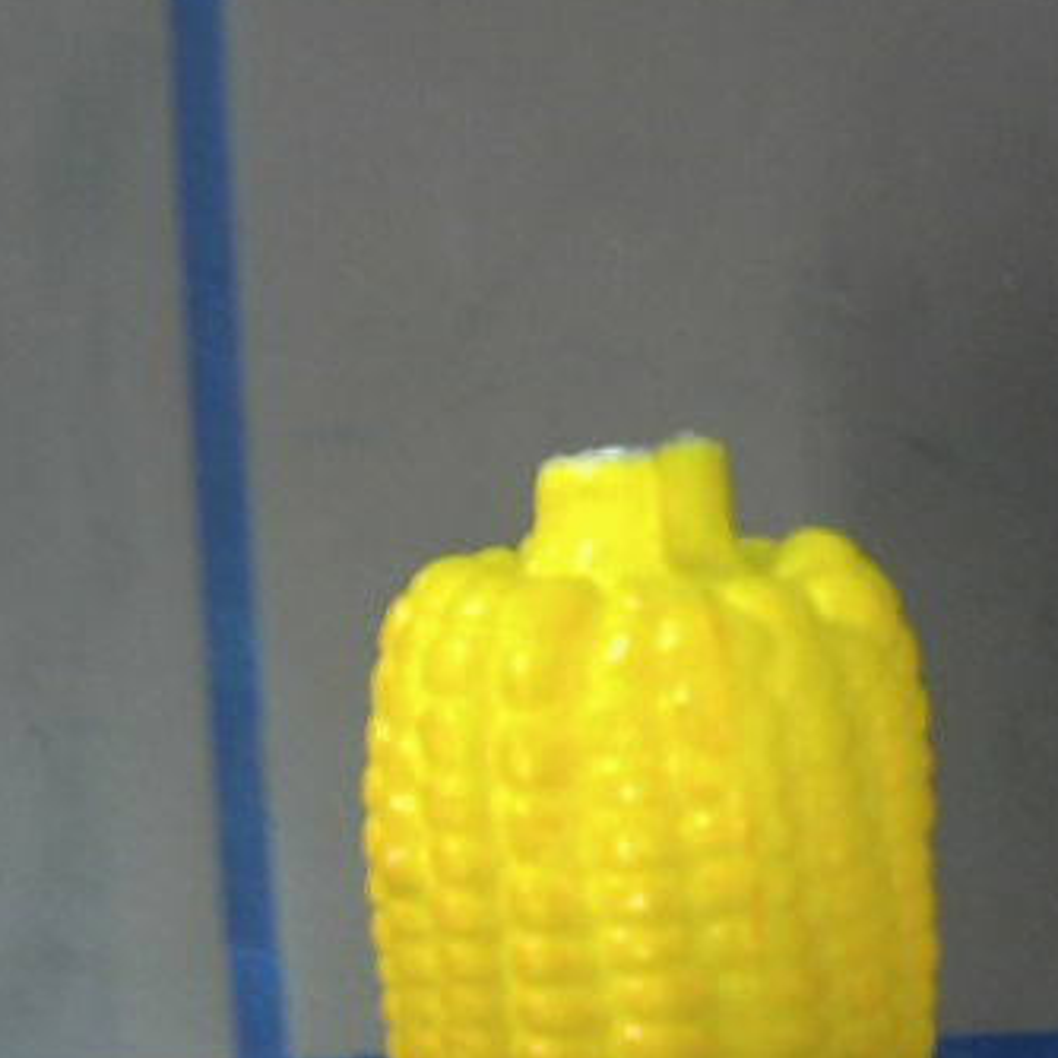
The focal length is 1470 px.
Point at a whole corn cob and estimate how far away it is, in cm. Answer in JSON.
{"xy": [650, 809], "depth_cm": 11.5}
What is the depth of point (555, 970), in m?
0.12
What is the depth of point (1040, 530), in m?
0.27
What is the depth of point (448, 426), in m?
0.27
